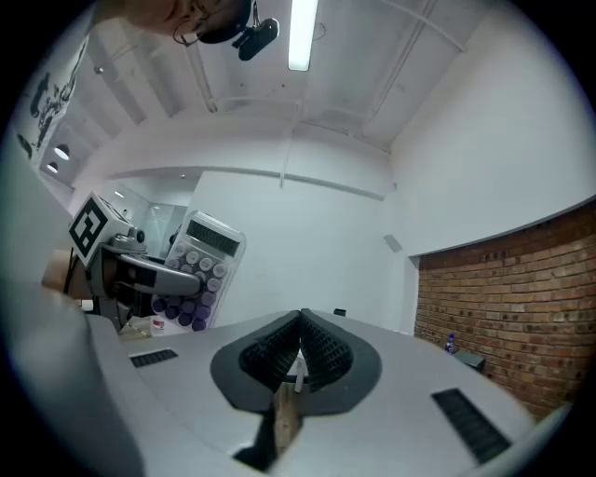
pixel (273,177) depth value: 1.7m.
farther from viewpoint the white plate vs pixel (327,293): Not in view.
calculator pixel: (200,270)
